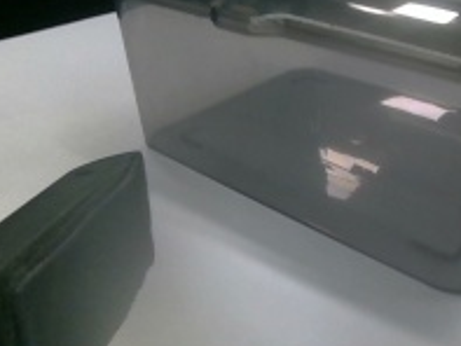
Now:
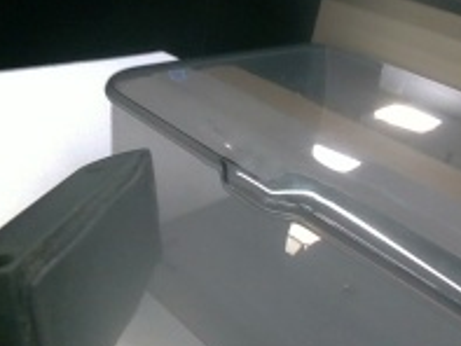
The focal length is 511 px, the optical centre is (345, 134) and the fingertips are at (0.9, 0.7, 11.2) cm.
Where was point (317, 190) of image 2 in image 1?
[295, 10]
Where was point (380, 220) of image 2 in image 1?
[353, 22]
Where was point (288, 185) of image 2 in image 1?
[270, 11]
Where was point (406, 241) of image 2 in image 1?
[374, 29]
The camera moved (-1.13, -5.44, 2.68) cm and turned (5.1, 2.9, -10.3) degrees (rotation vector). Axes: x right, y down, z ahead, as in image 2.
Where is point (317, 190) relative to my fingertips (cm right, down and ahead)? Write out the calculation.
Same point in image 1: (295, 10)
Lens distortion: small
With the camera's turn undone = (295, 10) rotated by (-5.1, -2.9, 10.3) degrees = (289, 47)
Parallax in y = 47 - 190 = -143 px
Pixels from centre = 47 - 134 = -87 px
Depth = (focal length * move down - pixels from centre * move ahead) / parallax = (511 * (-5.44) - (-87) * 2.68) / (-143) = (-2779.84 - (-233.16)) / (-143) = -2546.68 / (-143) = 17.8 cm
Right of the camera = (x - centre x) * depth / focal length = (317 - 345) * 17.8 / 511 = -1.0 cm
Down from the camera = (y - centre y) * depth / focal length = (190 - 134) * 17.8 / 511 = 2.0 cm
Offset = (right, down, depth) - fingertips = (-1.0, 2.0, 17.8) - (0.9, 0.7, 11.2) = (-1.9, 1.3, 6.6) cm
Would closing now pinch that exact spot? no
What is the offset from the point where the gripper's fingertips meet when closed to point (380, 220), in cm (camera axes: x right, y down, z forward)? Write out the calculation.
Same point in image 1: (353, 22)
Lens distortion: small
With the camera's turn undone = (353, 22) rotated by (-5.1, -2.9, 10.3) degrees = (343, 70)
Parallax in y = 70 - 220 = -150 px
Pixels from centre = 70 - 134 = -64 px
Depth = (focal length * move down - pixels from centre * move ahead) / parallax = (511 * (-5.44) - (-64) * 2.68) / (-150) = (-2779.84 - (-171.52)) / (-150) = -2608.32 / (-150) = 17.4 cm
Right of the camera = (x - centre x) * depth / focal length = (380 - 345) * 17.4 / 511 = 1.2 cm
Down from the camera = (y - centre y) * depth / focal length = (220 - 134) * 17.4 / 511 = 2.9 cm
Offset = (right, down, depth) - fingertips = (1.2, 2.9, 17.4) - (0.9, 0.7, 11.2) = (0.3, 2.2, 6.2) cm
Would closing now pinch that exact spot? no
